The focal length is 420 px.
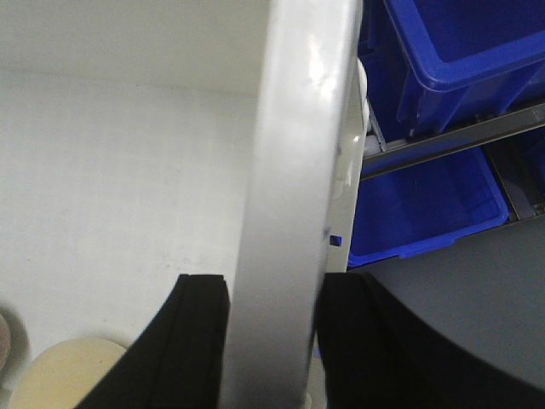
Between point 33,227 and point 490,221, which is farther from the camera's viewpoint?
point 490,221

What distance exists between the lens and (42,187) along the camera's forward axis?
33.5cm

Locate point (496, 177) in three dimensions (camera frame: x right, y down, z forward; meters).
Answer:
(0.534, -0.033, 1.013)

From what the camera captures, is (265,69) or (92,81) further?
(92,81)

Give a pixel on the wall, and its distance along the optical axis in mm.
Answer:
(153,38), 244 mm

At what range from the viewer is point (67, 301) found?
0.319m

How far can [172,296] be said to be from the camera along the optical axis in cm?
9.7

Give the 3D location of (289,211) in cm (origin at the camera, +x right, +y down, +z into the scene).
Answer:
(0.3, 0.4, 8.0)

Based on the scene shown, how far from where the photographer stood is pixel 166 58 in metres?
0.267

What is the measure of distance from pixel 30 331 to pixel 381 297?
1.036ft

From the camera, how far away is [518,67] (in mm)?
333

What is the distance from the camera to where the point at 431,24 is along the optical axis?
1.686ft

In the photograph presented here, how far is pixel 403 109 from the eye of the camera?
0.467 meters

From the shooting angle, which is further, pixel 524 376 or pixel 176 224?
pixel 524 376

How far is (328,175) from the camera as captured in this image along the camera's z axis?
8.0cm

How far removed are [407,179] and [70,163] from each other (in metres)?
0.769

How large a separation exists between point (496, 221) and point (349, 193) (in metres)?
0.785

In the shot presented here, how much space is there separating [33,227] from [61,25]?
162mm
